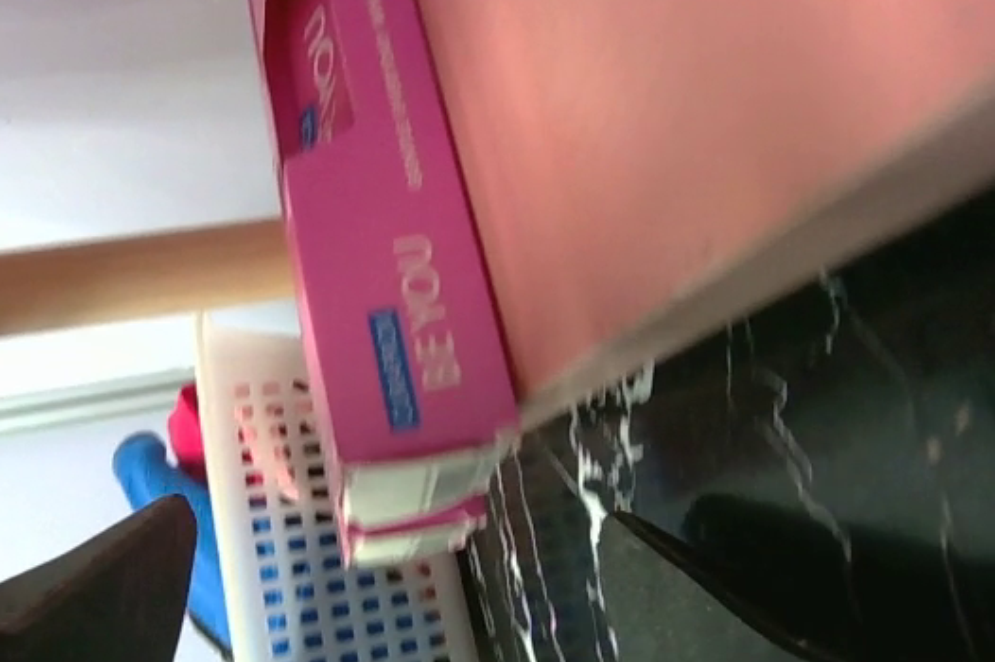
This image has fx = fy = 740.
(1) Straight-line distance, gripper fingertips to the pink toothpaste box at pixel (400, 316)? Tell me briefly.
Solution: 0.045 meters away.
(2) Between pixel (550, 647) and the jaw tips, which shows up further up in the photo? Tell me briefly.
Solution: The jaw tips are further up in the photo.
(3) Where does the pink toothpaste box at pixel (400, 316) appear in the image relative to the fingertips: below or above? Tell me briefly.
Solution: The pink toothpaste box at pixel (400, 316) appears above the fingertips in the image.
